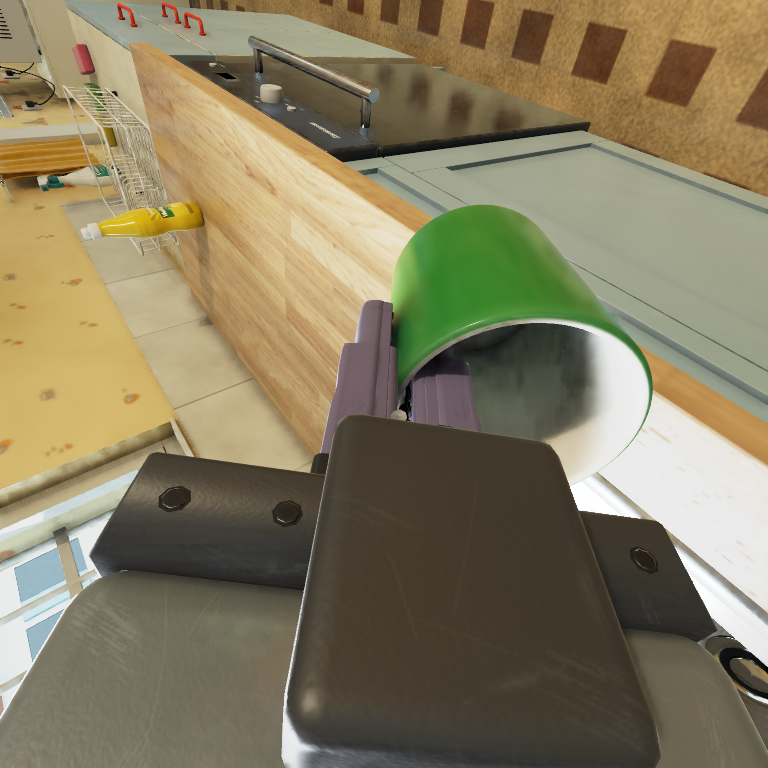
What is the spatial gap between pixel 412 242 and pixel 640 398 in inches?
4.17

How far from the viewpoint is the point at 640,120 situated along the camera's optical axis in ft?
3.217

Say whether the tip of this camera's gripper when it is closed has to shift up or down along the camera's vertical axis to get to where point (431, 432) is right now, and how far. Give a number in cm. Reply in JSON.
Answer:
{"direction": "down", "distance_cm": 2.4}

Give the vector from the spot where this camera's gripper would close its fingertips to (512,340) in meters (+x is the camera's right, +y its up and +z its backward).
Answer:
(0.058, 0.004, -0.052)

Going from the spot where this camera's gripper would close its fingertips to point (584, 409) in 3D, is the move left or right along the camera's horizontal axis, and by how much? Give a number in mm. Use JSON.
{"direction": "right", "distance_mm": 67}

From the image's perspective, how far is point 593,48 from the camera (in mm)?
1000

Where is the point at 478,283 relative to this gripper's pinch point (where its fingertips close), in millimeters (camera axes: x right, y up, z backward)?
(21, 11, 37)

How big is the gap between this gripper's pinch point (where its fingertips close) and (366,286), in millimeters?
361

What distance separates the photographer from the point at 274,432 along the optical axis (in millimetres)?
972

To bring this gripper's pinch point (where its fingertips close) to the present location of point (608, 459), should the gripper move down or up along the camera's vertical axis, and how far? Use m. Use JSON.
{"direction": "down", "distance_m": 0.042}

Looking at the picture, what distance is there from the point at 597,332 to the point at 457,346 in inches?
4.40

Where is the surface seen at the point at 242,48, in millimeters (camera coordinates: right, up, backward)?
(-359, 851, -1063)

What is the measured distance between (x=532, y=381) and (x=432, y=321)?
0.279ft

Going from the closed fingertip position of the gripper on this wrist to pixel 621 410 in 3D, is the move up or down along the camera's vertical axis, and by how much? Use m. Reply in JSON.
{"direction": "down", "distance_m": 0.026}

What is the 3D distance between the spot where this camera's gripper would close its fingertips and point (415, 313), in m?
0.027

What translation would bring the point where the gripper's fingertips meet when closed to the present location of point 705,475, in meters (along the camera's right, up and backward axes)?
(0.202, -0.077, -0.114)

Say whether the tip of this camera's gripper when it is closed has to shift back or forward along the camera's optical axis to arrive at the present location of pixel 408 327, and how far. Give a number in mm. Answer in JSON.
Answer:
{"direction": "back", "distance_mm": 28}

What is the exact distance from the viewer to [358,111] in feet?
2.608

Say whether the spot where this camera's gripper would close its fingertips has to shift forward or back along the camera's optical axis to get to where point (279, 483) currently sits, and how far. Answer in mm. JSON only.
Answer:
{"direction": "back", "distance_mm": 86}

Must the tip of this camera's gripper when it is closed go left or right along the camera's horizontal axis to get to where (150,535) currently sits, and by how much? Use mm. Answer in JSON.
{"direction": "left", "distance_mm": 40}
